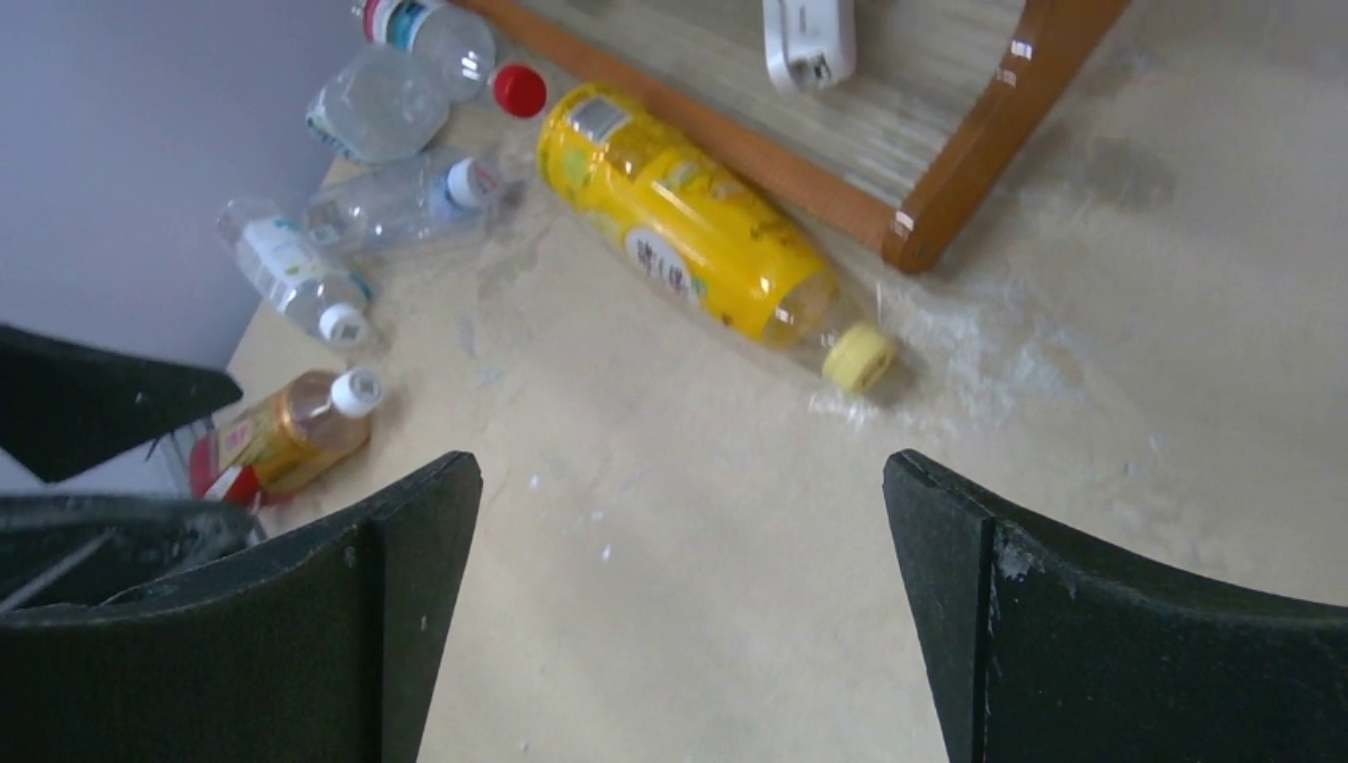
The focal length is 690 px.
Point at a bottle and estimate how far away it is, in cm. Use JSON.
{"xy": [709, 239], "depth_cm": 31.0}
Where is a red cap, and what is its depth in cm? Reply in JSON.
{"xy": [517, 88], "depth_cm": 43.4}
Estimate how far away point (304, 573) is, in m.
0.083
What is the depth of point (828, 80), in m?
0.329
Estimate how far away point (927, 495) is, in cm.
12.3
